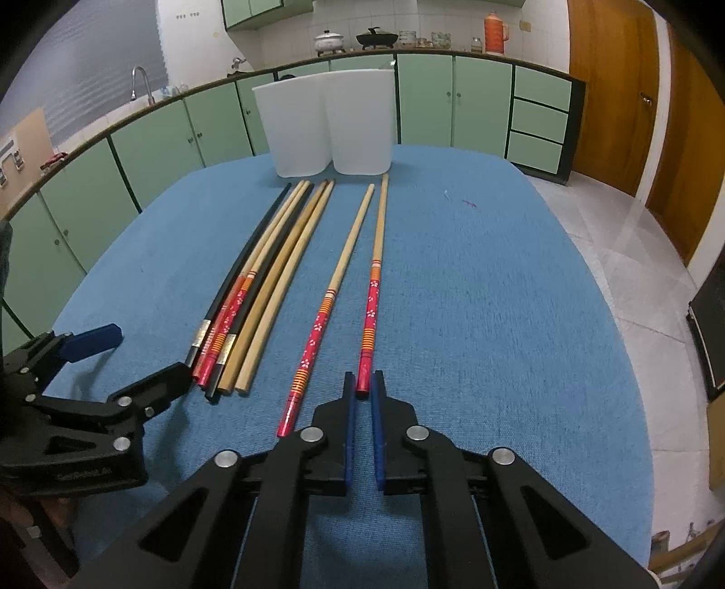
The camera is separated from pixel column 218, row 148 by 1333 millimeters.
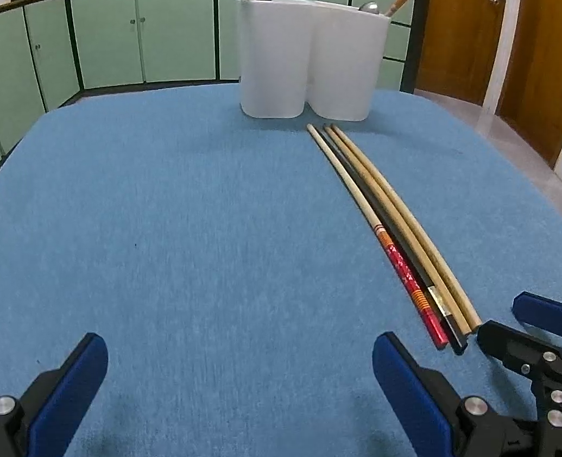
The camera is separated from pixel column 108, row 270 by 173 millimeters.
